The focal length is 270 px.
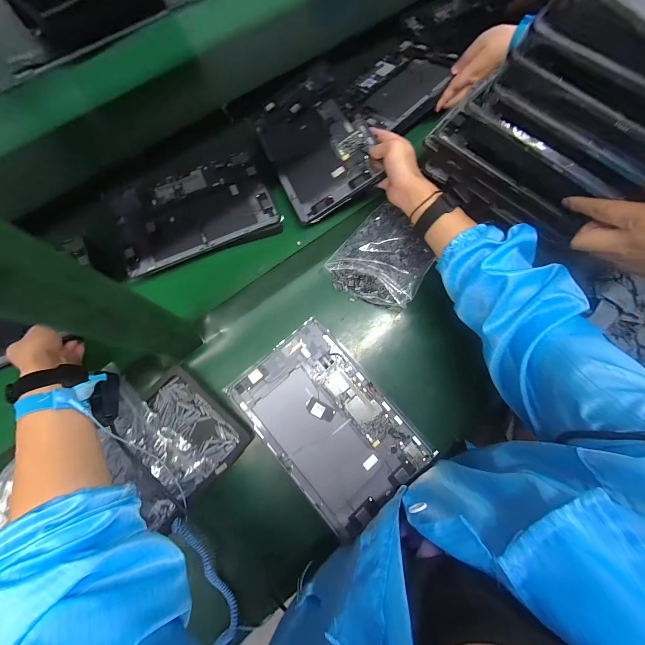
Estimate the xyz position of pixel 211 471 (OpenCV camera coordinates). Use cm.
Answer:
(-15.1, 20.2, 37.1)

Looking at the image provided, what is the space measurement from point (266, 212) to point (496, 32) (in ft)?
1.48

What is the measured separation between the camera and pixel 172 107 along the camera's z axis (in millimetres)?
732

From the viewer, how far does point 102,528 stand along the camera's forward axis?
23.7 cm

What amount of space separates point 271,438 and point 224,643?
234 millimetres

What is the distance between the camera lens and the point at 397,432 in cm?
38.2

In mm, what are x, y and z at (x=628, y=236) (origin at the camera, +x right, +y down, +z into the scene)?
(299, -84, 268)

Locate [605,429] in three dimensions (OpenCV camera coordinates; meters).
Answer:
(0.222, 0.084, 0.215)

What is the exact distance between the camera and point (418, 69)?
0.52m

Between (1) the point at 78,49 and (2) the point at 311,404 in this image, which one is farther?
(1) the point at 78,49

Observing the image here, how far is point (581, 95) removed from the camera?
9.82 inches

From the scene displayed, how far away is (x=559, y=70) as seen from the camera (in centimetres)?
25.2

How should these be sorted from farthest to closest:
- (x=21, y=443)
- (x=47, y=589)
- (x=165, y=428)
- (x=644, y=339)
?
(x=644, y=339) > (x=165, y=428) > (x=21, y=443) > (x=47, y=589)

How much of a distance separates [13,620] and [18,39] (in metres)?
1.07

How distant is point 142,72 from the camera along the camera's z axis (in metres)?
0.67

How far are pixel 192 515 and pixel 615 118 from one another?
62.6 cm

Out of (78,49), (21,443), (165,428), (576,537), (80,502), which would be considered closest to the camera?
(576,537)

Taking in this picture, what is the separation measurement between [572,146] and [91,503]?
22.71 inches

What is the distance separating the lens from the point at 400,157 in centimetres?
38.4

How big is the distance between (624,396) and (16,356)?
24.13 inches

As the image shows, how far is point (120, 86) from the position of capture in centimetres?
66.5

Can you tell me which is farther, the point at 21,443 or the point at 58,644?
the point at 21,443
